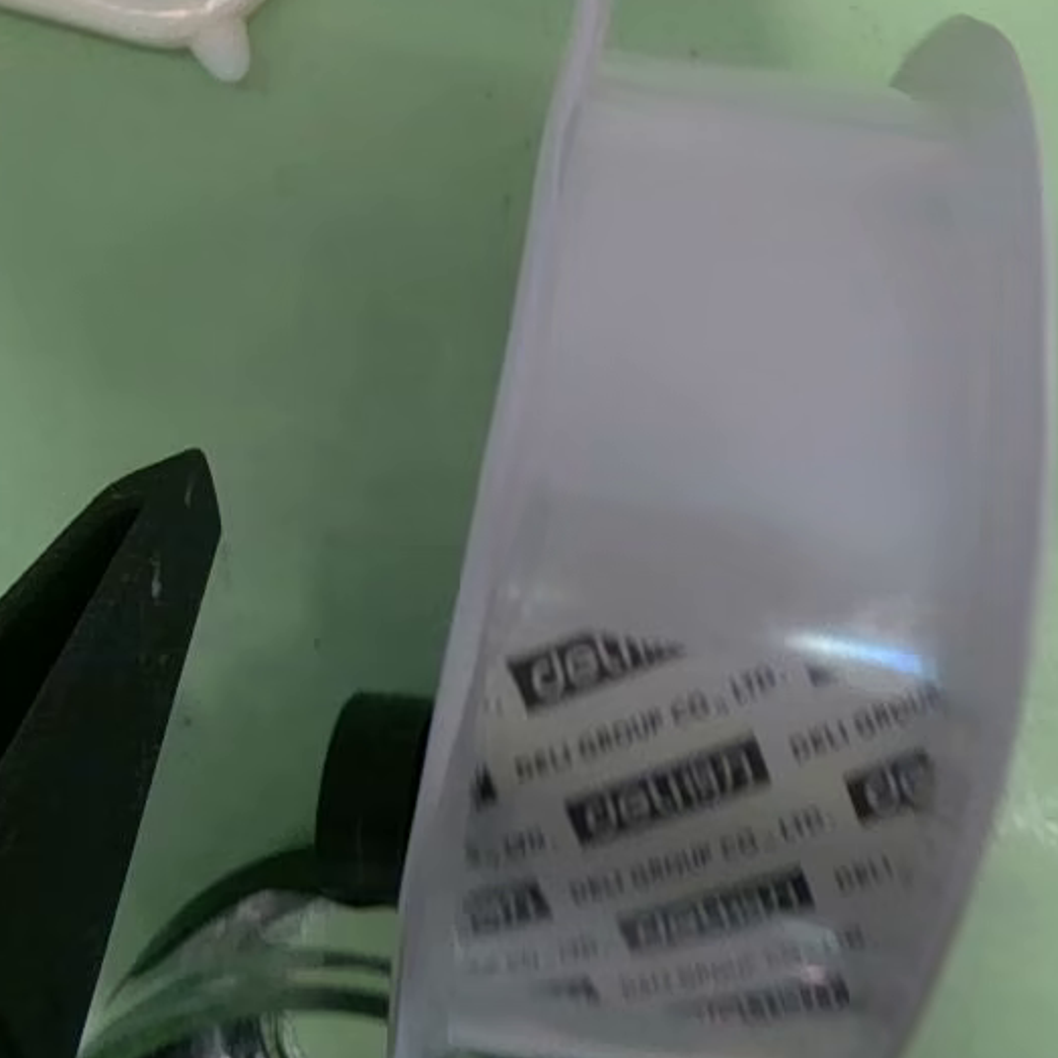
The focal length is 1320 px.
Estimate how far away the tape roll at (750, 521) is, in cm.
8.6
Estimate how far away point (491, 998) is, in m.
0.098
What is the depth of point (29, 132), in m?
0.181
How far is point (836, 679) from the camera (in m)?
0.086
